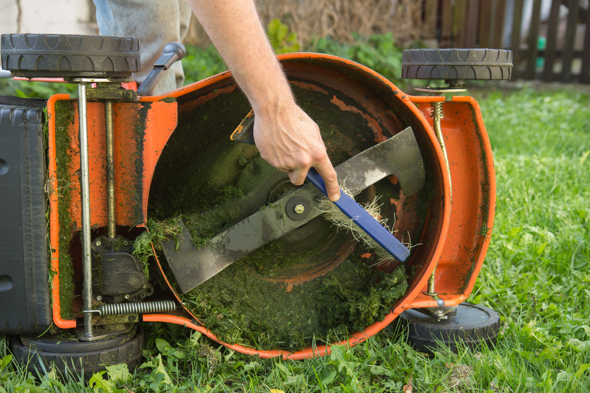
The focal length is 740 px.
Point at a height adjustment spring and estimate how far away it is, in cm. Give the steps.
Position in the image: (136, 307)
Edges: (97, 310), (176, 305)
Span in pixels = √((176 - 97)² + (310 - 305)²) = 79 px
Real span ≈ 11.3 cm
Distance = focal length · real span / span in pixels = 740 · 11.3 / 79 = 105.8 cm
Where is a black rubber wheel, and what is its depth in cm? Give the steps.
Position in the image: (78, 354)
Edges: (14, 355), (141, 353)
Span in pixels = √((141 - 14)² + (355 - 353)²) = 127 px
Real span ≈ 18.0 cm
Distance = focal length · real span / span in pixels = 740 · 18.0 / 127 = 104.9 cm
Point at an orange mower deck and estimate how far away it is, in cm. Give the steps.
Position in the image: (348, 92)
Edges: (51, 155), (494, 191)
Span in pixels = √((494 - 51)² + (191 - 155)²) = 444 px
Real span ≈ 68.9 cm
Distance = focal length · real span / span in pixels = 740 · 68.9 / 444 = 114.8 cm
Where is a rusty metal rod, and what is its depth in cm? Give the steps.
Position in the image: (86, 214)
Edges: (83, 81), (88, 337)
Span in pixels = √((88 - 83)² + (337 - 81)²) = 256 px
Real span ≈ 34.4 cm
Distance = focal length · real span / span in pixels = 740 · 34.4 / 256 = 99.4 cm
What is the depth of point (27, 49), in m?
0.930
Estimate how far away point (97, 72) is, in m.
0.950
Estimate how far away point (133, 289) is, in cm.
105.5
